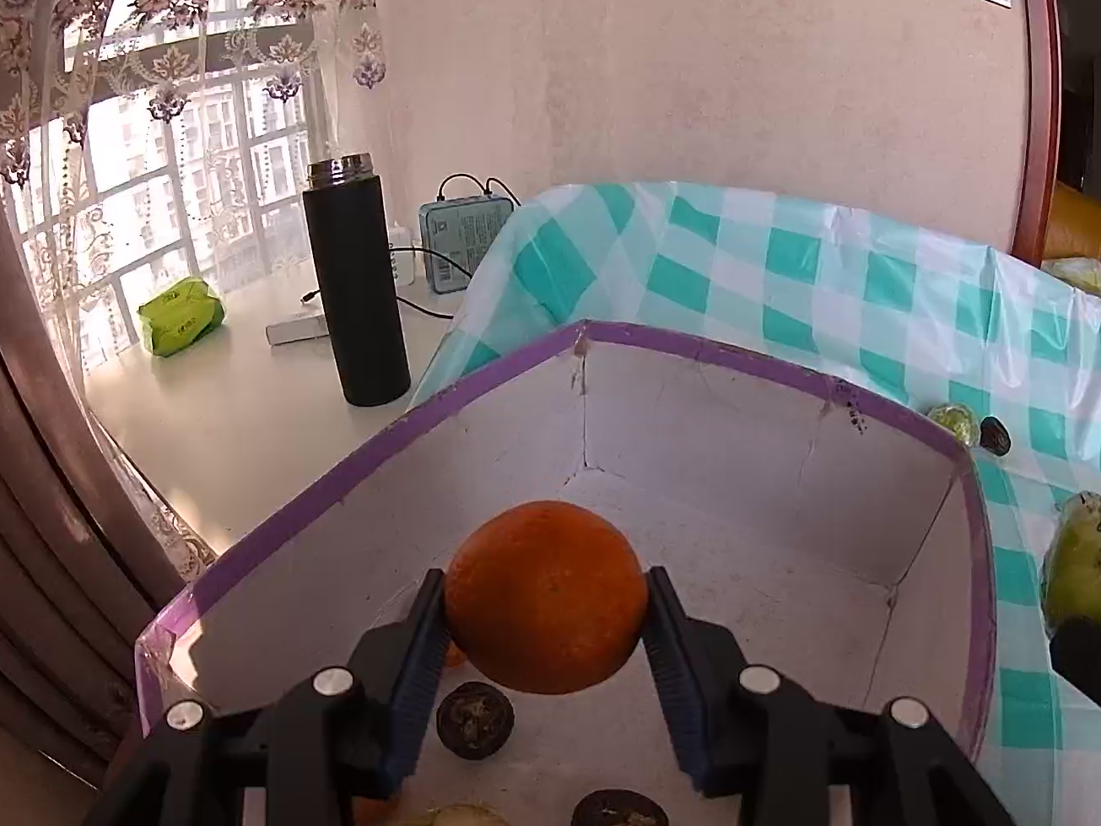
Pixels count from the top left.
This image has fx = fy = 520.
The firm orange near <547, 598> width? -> 0.042 metres
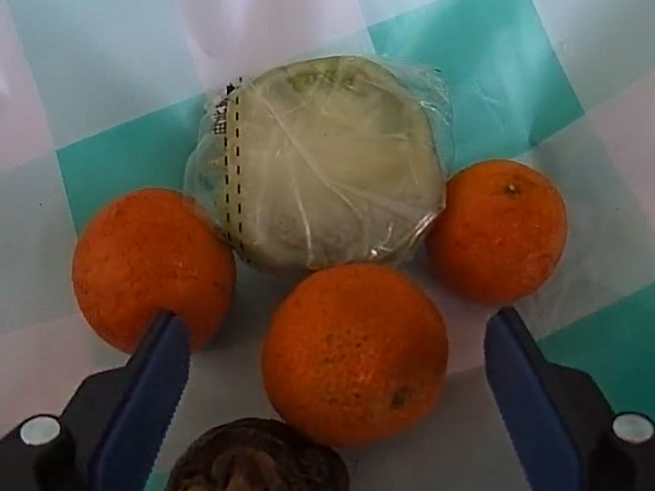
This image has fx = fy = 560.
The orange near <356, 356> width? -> 0.039 metres
